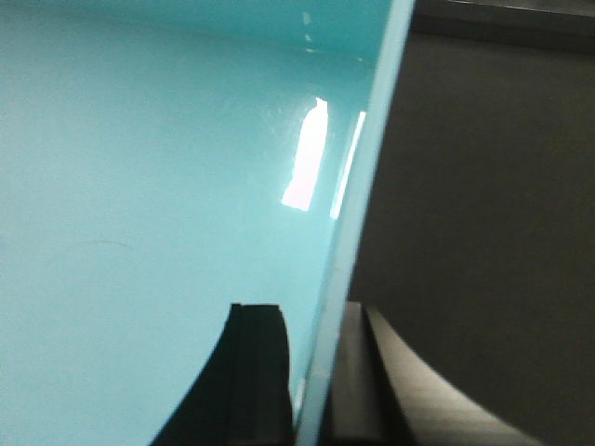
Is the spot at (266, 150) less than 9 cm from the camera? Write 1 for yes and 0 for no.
0
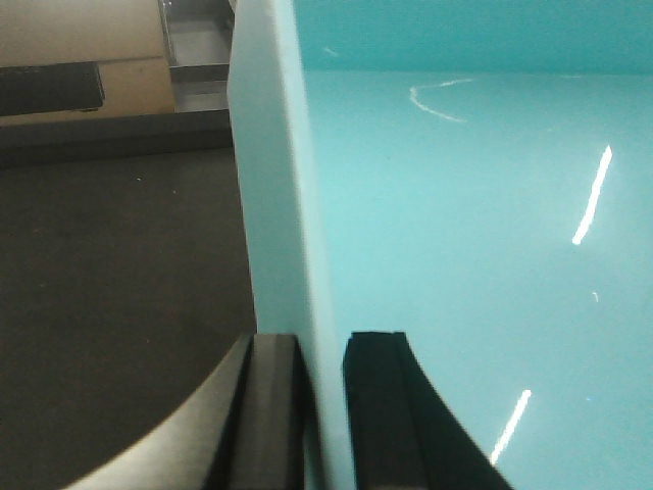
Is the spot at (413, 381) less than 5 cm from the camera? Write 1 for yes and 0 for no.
0
